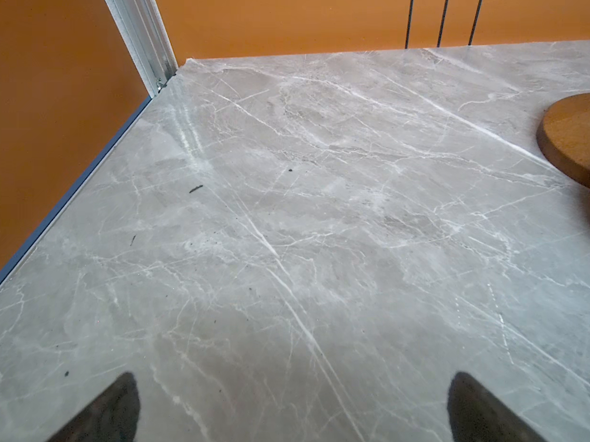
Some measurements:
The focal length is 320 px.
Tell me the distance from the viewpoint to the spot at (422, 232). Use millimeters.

205 mm

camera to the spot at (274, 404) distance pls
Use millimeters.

158 mm

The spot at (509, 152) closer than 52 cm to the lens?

Yes

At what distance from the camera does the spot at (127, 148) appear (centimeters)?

31.3 cm

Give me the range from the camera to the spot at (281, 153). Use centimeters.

27.7 cm

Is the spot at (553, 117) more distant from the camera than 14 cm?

Yes

